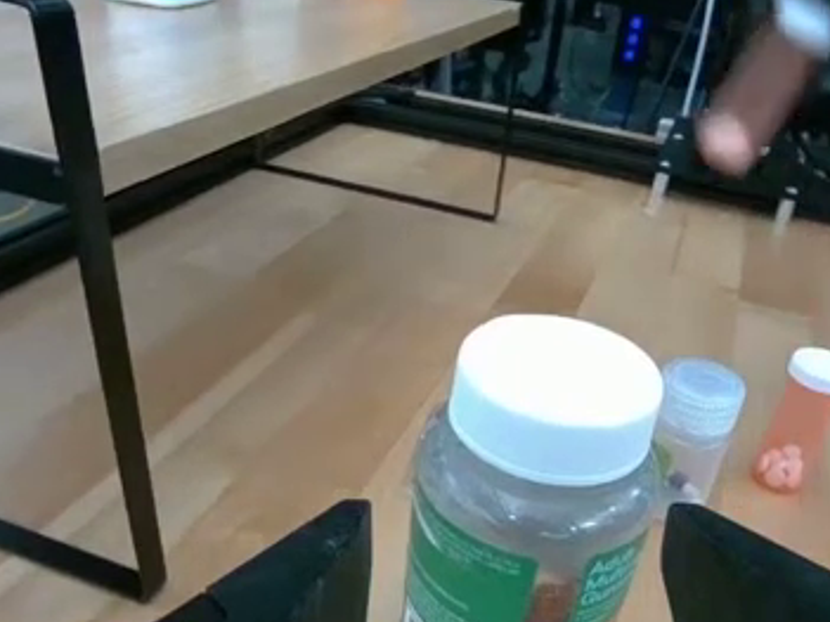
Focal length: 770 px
Which side should the orange bottle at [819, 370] be moved toward, right or left in this photo, to come in line with the gripper? left
Relative to the orange bottle, tell me if the white cap at [556, 381] is right or left in the image. left
Taking the orange bottle as the reference, is the white cap at [556, 381] farther or closer from the camera's point of view? closer
